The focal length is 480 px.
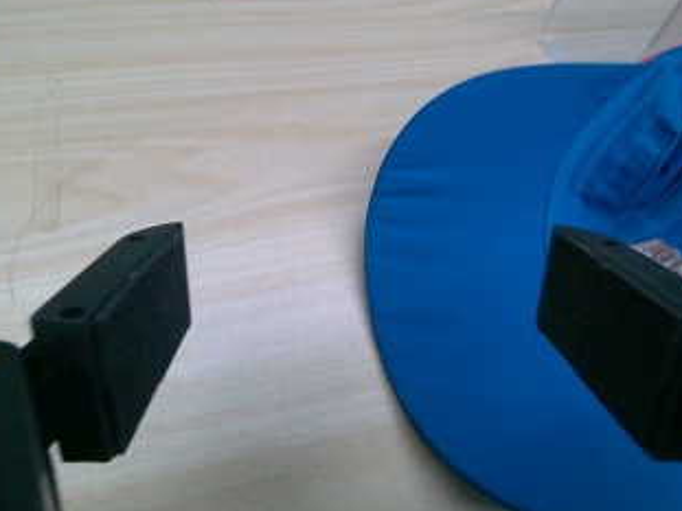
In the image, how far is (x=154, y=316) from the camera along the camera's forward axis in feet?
0.281

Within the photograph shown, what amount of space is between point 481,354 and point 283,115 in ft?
0.430

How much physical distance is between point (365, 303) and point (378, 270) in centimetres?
1.2

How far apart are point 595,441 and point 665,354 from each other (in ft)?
0.271

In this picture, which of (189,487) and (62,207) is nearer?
(189,487)

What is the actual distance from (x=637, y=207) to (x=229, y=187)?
0.161 meters

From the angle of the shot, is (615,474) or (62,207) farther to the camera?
(62,207)

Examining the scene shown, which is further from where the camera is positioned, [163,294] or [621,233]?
[621,233]

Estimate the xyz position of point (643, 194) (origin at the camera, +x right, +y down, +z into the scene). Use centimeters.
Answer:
(11.6, -2.4, 18.3)

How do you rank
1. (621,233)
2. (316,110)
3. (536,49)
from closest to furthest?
(621,233)
(316,110)
(536,49)

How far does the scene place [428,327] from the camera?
0.517 feet

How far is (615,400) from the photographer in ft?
0.273

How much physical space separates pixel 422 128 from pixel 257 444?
0.119m

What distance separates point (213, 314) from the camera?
15.7 centimetres

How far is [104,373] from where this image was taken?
0.223ft

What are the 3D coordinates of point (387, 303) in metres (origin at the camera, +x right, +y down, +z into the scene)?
(0.015, 0.016, 0.160)

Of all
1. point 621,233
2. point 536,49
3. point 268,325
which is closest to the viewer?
point 268,325

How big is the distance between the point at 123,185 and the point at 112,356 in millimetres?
129

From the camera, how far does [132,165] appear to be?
18.7cm

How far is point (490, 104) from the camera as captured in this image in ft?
0.575

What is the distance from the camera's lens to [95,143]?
192mm

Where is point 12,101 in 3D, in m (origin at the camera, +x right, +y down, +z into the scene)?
(-0.140, -0.065, 0.199)

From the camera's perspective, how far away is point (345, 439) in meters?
0.140
